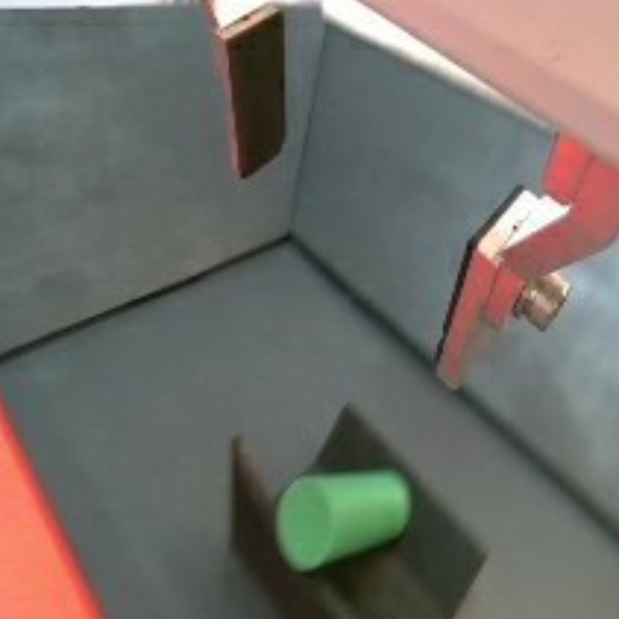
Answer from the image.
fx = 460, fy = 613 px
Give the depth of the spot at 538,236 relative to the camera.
The depth is 0.095m.
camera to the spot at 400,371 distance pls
Somewhere near 0.421m.
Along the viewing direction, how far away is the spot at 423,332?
It's 0.430m away.
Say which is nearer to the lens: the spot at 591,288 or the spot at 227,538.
Looks like the spot at 227,538.
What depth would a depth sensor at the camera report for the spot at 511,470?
It's roughly 0.361m from the lens.
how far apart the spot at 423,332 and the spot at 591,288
approx 0.141m
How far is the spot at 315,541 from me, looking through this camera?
0.215m from the camera.
